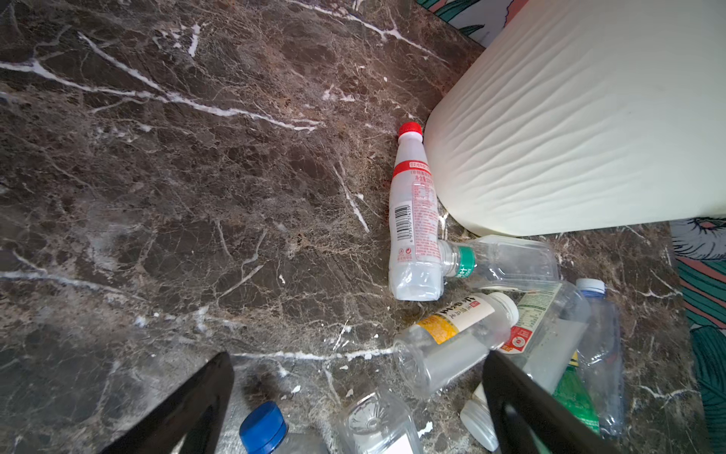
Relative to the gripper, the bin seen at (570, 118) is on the right.
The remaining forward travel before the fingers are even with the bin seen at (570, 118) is 5.5 in.
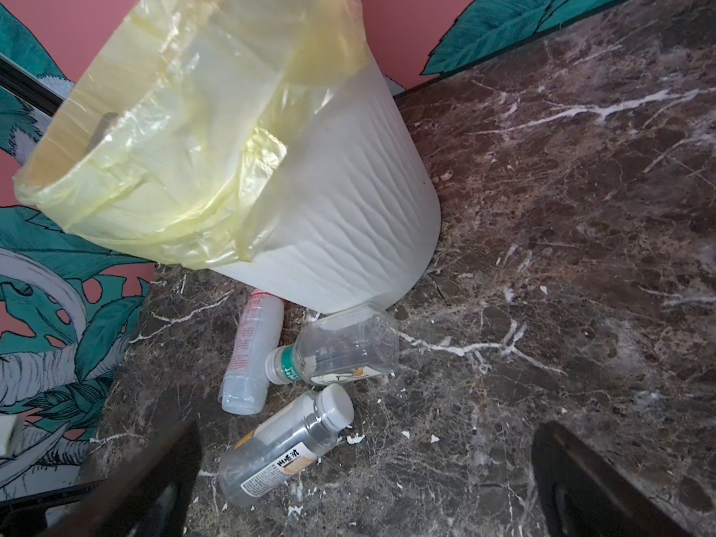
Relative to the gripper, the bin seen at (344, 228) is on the left.
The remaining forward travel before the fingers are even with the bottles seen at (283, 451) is 5.7 in.
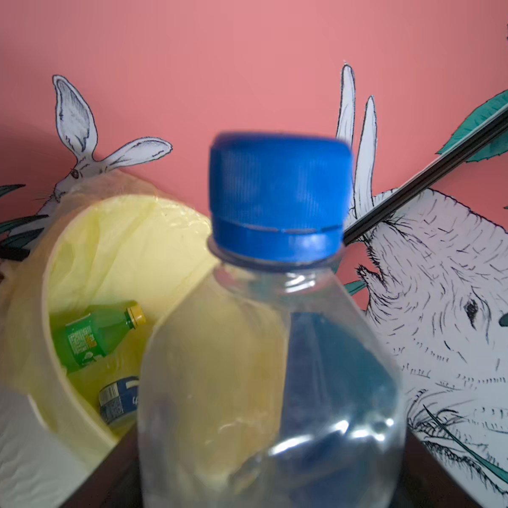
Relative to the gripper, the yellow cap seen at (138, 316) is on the left.
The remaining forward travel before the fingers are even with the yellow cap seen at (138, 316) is 10.9 in.
